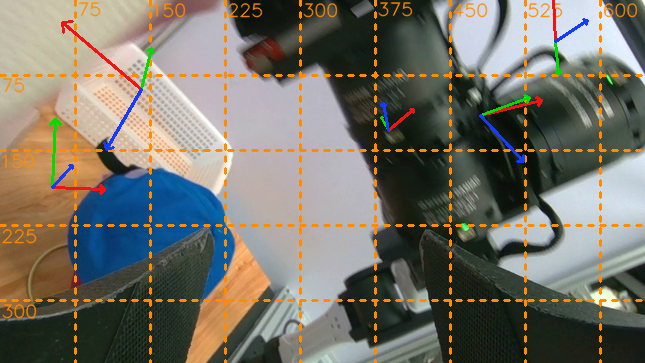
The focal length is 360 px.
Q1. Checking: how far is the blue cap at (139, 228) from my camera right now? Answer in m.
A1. 0.37 meters.

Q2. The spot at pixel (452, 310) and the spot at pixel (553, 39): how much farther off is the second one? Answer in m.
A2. 0.62 meters.

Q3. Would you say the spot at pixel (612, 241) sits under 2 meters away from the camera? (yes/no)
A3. Yes.

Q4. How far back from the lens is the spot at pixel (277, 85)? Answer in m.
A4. 0.87 meters.

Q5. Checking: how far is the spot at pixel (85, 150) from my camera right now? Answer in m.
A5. 0.64 meters.

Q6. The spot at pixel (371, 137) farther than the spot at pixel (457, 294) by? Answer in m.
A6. 0.05 meters.

